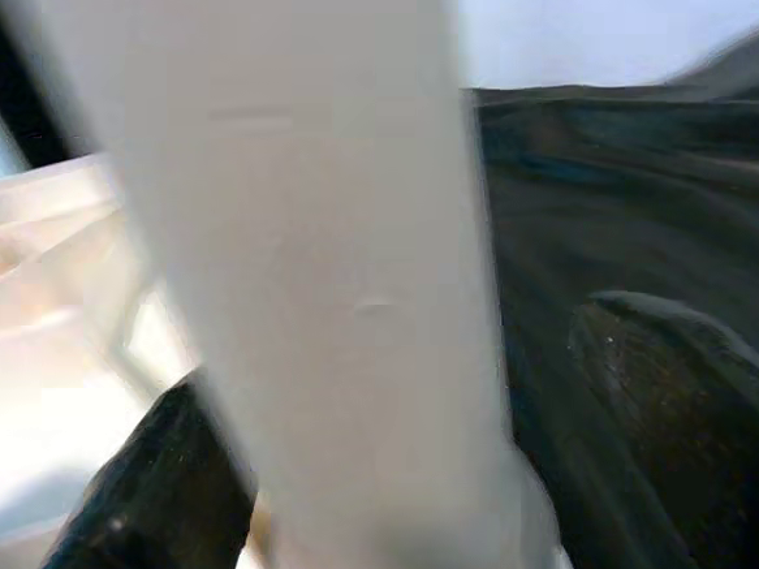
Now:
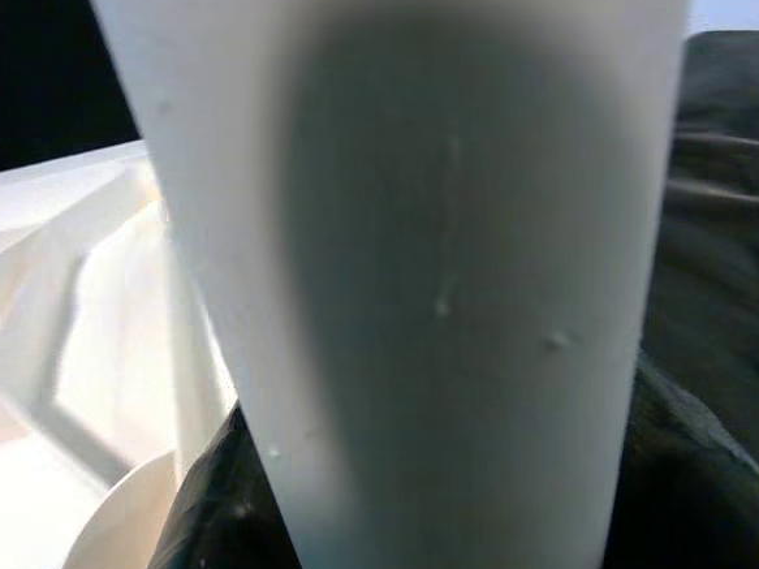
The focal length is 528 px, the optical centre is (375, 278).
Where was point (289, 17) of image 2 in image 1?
out of view
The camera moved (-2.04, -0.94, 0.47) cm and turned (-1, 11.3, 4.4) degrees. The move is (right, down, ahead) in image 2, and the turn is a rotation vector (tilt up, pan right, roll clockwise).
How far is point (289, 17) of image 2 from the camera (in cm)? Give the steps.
Match in image 1: out of view, so can't triangulate
Depth ≈ 4.2 cm
